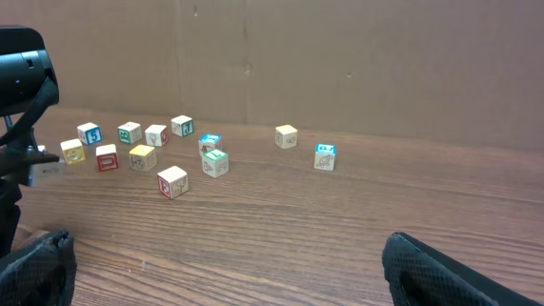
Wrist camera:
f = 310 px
**Is the right half of the image free of the yellow cube located at (142, 157)?
(A) yes (B) no**
A

**Which side should I shove the yellow cube located at (142, 157) from, right or left, so it slides out of the frame across the closer side edge?
(A) left (B) right**
B

